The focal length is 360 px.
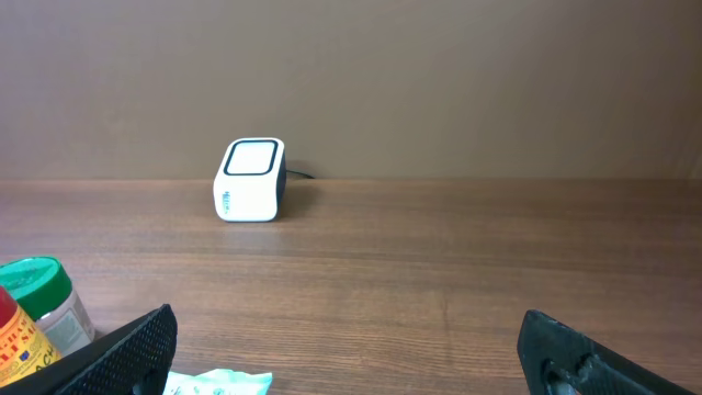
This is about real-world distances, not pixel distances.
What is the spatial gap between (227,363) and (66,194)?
0.530 metres

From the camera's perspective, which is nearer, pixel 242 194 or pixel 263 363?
pixel 263 363

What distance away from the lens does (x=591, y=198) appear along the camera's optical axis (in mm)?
544

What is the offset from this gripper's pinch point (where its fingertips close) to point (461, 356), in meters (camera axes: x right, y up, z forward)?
(0.097, -0.101, 0.206)

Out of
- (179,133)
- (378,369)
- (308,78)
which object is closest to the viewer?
(378,369)

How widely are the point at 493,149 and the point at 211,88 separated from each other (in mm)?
483

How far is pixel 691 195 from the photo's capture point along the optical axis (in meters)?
0.540

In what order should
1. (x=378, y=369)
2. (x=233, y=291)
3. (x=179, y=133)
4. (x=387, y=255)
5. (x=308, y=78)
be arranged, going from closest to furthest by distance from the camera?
1. (x=378, y=369)
2. (x=233, y=291)
3. (x=387, y=255)
4. (x=308, y=78)
5. (x=179, y=133)

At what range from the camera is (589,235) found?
1.496ft

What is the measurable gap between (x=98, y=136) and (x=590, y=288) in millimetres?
785

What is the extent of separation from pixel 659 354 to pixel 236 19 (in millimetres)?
634

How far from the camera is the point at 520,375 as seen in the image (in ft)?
0.921

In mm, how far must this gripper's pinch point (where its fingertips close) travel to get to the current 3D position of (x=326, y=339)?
246

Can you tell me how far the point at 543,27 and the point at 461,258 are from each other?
0.362m

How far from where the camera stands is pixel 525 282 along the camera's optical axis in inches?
14.98

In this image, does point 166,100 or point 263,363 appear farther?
point 166,100

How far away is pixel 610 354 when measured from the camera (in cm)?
6.8

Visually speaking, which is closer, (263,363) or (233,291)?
(263,363)

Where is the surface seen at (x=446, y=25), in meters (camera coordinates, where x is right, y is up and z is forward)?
(0.146, 0.251, 0.519)

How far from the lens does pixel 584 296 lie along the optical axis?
1.172ft

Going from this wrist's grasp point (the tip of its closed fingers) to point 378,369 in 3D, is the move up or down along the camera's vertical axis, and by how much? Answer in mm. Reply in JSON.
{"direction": "down", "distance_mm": 107}

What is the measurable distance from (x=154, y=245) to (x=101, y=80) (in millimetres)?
327

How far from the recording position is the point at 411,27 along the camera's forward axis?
1.717 ft

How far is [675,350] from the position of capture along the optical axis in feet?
0.978

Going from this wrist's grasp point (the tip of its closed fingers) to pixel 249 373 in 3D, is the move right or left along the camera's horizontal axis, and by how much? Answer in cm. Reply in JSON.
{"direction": "left", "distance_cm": 8.1}

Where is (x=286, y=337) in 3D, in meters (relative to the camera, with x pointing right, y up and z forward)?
(-0.056, -0.129, 0.325)

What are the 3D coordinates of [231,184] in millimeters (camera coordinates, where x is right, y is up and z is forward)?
(-162, 16, 498)
